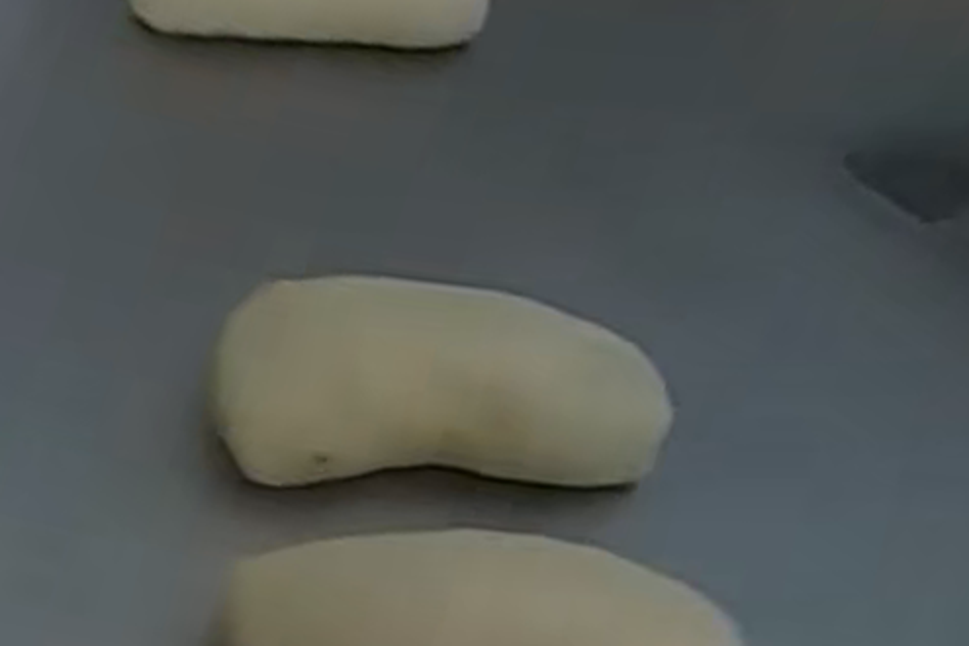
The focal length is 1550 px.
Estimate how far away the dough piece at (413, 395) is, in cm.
45.1
